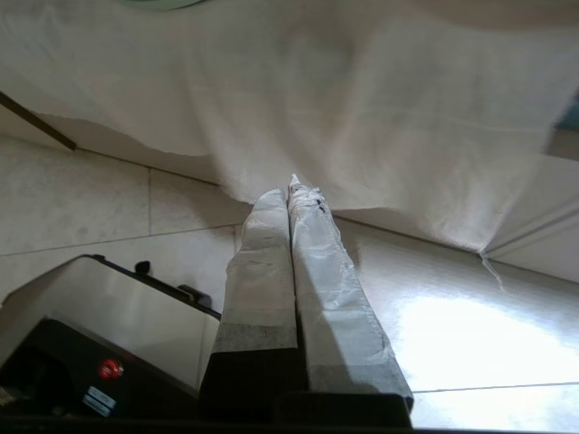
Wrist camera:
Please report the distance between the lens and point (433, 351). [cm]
It's roughly 67.0 centimetres from the lens.
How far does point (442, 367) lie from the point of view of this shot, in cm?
Maybe 66.2 centimetres.
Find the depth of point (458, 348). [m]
0.665 metres or so.
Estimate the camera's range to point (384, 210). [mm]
Its depth is about 572 millimetres.
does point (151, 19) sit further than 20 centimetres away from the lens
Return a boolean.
True
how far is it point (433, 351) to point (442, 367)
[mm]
Somewhere around 28 millimetres.
